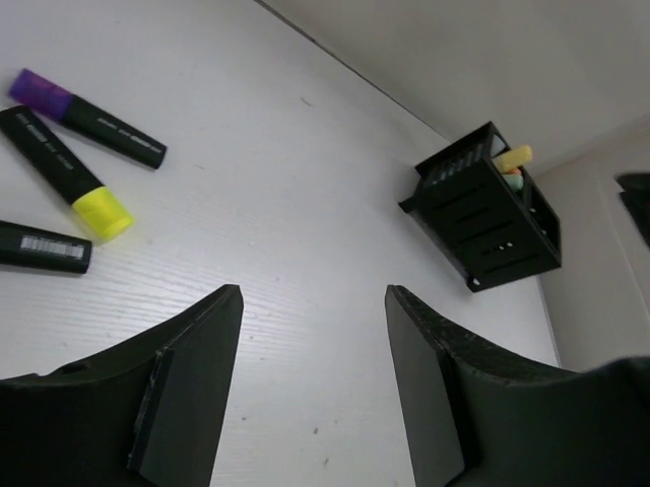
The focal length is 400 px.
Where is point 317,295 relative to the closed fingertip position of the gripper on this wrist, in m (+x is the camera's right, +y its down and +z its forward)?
(-0.004, 0.030, 0.244)

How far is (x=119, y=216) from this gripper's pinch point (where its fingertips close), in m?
0.19

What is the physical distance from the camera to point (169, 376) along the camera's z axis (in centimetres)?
8.1

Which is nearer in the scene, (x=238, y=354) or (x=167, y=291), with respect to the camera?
(x=167, y=291)

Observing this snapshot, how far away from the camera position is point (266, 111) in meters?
0.44

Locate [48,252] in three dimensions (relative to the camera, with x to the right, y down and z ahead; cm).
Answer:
(-17.3, 0.2, 24.3)

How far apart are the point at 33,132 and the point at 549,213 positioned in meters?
0.60

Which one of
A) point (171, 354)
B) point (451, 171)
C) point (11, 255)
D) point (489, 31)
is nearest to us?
point (171, 354)

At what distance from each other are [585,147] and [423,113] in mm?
367

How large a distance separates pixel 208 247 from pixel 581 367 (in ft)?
2.47

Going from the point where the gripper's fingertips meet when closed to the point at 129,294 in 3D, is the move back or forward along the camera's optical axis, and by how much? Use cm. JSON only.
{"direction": "forward", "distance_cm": 12.9}

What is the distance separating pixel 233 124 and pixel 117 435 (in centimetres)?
37.4

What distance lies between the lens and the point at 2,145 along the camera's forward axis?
0.26 metres

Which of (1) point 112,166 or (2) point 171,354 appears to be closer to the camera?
(2) point 171,354

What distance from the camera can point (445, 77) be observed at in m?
0.64

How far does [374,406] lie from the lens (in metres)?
0.39

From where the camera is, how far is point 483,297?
617 millimetres

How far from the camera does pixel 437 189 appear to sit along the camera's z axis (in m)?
0.51

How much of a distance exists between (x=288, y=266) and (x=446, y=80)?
0.46m

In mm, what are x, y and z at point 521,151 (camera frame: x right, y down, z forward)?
(250, -126, 508)

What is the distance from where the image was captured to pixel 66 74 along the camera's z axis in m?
0.30

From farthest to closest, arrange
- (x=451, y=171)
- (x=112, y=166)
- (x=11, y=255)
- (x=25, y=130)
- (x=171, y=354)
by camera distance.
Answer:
(x=451, y=171)
(x=112, y=166)
(x=25, y=130)
(x=11, y=255)
(x=171, y=354)

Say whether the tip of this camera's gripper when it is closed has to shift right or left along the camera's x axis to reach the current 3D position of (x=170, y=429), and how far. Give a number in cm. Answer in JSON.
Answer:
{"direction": "left", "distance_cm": 2.7}

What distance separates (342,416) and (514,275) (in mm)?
325

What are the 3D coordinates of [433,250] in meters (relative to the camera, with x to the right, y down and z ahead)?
(0.150, 0.001, 0.567)

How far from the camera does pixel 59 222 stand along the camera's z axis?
0.867 feet

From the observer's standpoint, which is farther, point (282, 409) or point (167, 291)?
point (282, 409)
